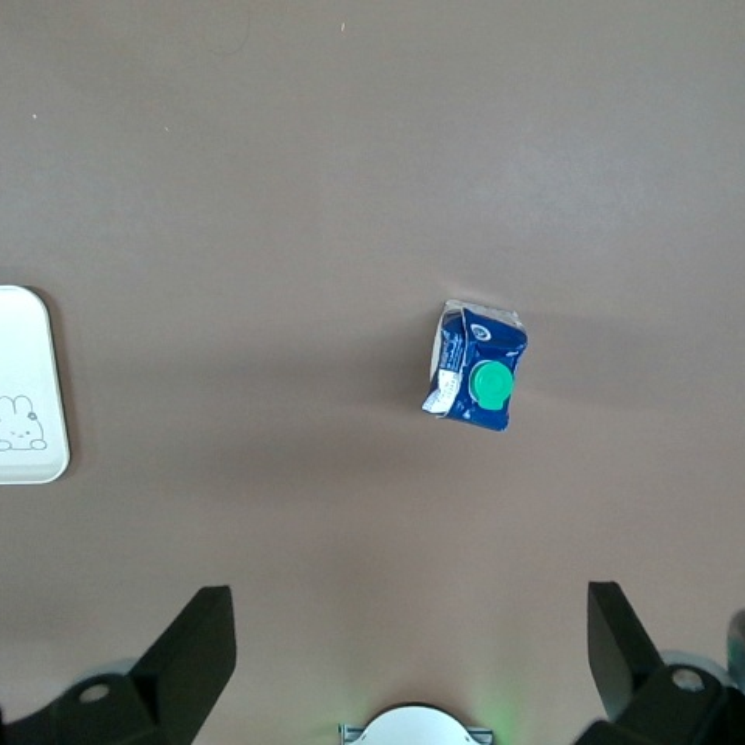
- Would you mind estimating how wide the green cap @ (489, 387) is (cm)? Answer in JSON.
- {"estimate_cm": 3.2}
- Please report the distance between the lens and the cartoon animal drawing @ (17, 427). (in cm) Answer in JSON.
- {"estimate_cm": 66.3}
